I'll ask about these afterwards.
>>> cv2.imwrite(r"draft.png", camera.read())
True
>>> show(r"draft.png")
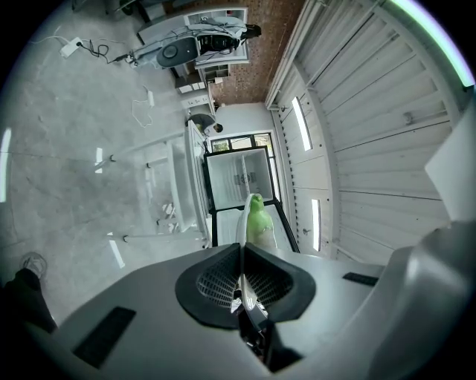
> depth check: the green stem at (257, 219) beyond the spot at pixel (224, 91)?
no
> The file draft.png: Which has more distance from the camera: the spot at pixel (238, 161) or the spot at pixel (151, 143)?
My answer is the spot at pixel (238, 161).
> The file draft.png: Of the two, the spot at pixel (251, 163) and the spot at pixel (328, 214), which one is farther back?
The spot at pixel (328, 214) is deeper.
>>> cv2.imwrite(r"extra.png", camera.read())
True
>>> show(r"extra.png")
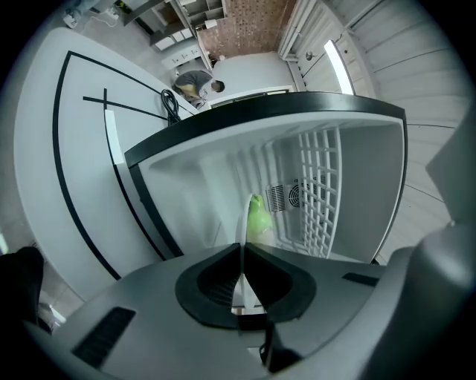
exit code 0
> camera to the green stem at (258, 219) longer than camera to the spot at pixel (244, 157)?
no
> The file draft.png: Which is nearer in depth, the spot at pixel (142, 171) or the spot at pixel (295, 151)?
That would be the spot at pixel (142, 171).
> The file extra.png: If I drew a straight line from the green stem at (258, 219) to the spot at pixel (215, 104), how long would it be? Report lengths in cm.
My estimate is 340.0 centimeters.
